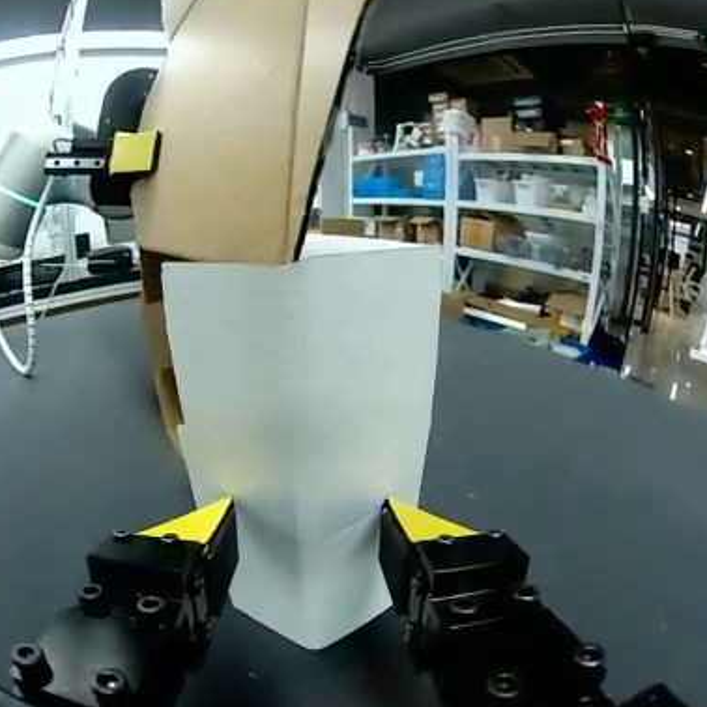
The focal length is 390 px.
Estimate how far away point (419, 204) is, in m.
2.905
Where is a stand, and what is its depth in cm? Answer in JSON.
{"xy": [300, 421], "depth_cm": 8.5}
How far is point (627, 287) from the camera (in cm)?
174.1
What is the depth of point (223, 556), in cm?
9.2
